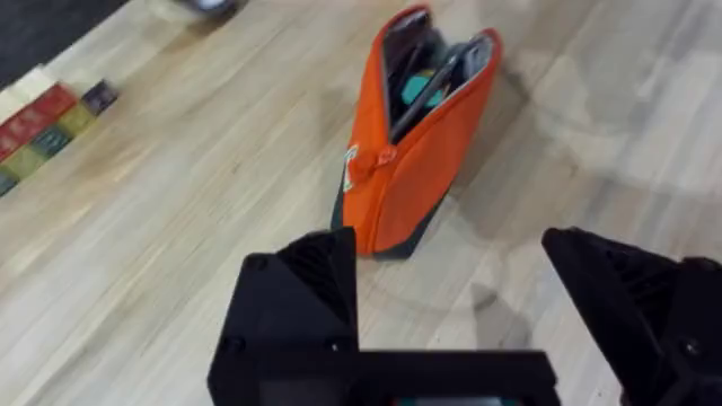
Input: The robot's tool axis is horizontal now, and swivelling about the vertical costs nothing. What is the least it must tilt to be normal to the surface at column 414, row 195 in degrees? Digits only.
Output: 25
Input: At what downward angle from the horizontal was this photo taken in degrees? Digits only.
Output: 66
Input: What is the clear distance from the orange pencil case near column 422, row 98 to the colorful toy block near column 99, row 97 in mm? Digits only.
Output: 259
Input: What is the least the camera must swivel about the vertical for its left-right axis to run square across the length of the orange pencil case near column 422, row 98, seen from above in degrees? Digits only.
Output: 25
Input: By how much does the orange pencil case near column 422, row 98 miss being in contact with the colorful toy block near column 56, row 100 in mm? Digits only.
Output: 263
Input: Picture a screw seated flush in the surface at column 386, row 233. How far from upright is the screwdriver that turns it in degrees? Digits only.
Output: 65
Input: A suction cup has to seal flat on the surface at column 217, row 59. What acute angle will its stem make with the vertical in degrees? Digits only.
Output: 0
